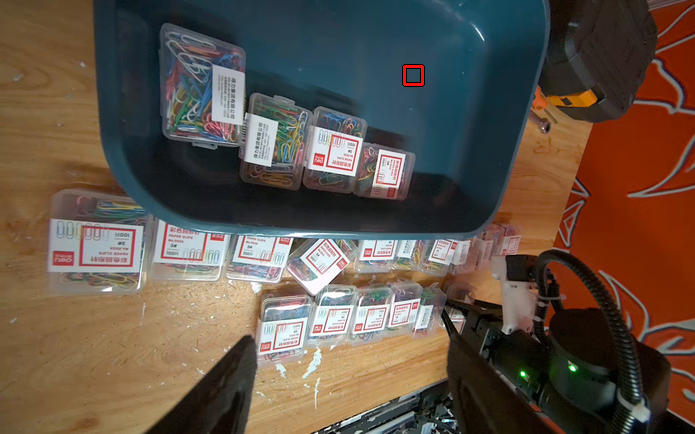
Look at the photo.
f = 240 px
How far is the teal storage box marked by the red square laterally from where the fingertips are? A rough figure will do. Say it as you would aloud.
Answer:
right: three inches
